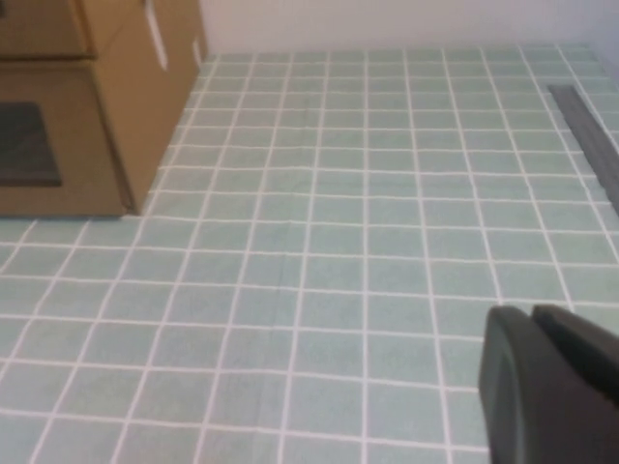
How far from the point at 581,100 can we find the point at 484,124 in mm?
122

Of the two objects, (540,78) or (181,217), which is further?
(540,78)

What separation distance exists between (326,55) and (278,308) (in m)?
0.443

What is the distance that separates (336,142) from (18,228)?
1.000ft

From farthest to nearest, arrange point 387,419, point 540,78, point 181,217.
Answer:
1. point 540,78
2. point 181,217
3. point 387,419

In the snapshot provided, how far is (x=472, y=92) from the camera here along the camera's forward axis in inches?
26.20

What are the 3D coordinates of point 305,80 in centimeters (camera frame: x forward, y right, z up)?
(70.5, 0.4, 19.1)

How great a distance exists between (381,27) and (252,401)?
549mm

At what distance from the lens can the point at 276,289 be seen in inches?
17.22

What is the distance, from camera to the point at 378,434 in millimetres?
344

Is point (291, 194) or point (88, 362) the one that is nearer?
point (88, 362)

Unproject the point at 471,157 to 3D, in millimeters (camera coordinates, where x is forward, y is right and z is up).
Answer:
(565, 163, 79)

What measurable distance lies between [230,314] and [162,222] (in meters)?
0.129

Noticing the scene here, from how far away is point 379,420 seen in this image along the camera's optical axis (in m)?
0.350

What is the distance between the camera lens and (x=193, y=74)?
697mm

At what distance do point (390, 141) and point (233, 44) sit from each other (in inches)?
11.55

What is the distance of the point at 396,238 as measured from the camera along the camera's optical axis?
0.478 meters

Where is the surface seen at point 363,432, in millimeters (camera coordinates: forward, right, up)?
(345, 36, -114)

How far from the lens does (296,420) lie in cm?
35.2

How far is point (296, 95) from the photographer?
2.221 feet

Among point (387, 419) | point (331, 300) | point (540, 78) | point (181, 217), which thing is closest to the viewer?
point (387, 419)

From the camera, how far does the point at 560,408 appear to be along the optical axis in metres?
0.072
